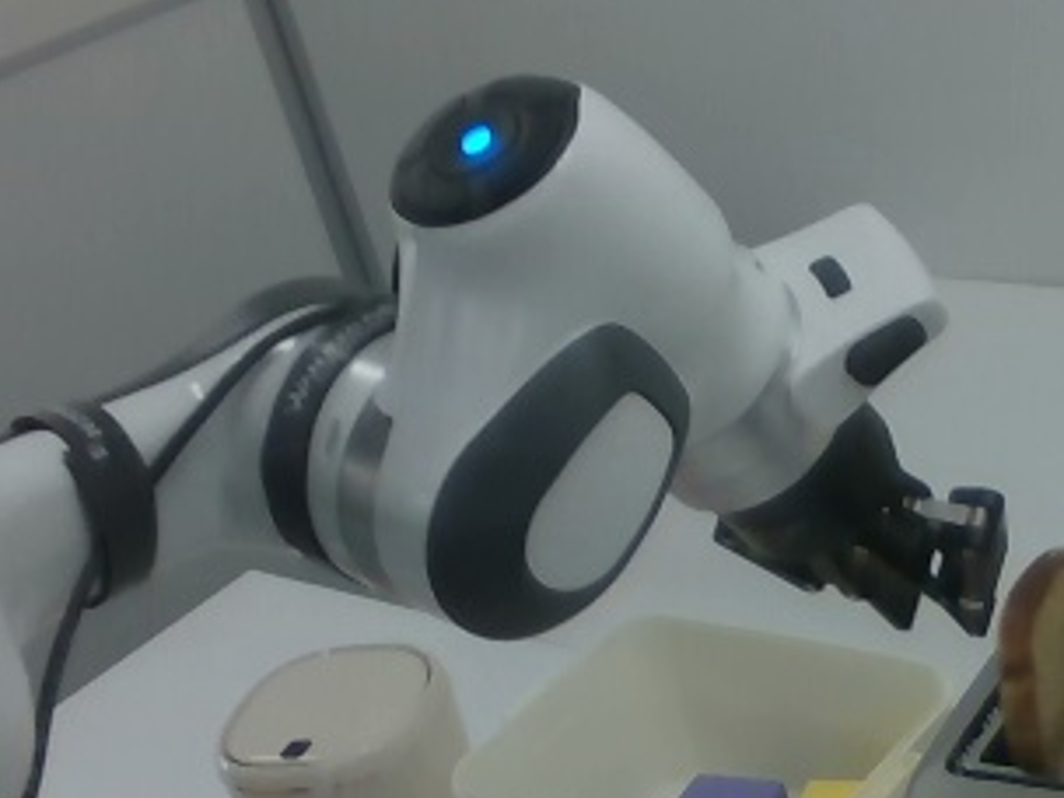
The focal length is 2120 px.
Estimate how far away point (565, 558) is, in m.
0.701
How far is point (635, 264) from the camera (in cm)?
69.6
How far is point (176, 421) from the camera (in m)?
0.726
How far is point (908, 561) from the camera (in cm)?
90.3
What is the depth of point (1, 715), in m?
0.570
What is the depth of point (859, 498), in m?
0.833
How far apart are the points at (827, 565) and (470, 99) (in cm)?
27.6
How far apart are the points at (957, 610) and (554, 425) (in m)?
0.291
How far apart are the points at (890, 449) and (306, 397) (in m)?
0.240
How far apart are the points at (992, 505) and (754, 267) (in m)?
0.156
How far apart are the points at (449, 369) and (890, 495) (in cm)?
22.4
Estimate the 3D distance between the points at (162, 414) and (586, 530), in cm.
15.3
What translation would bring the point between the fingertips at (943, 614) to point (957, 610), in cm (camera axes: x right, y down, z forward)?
0.3, 0.0, -3.8
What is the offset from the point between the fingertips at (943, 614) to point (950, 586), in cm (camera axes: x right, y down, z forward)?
-0.1, -1.0, -5.8
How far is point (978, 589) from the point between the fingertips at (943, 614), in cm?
7.3
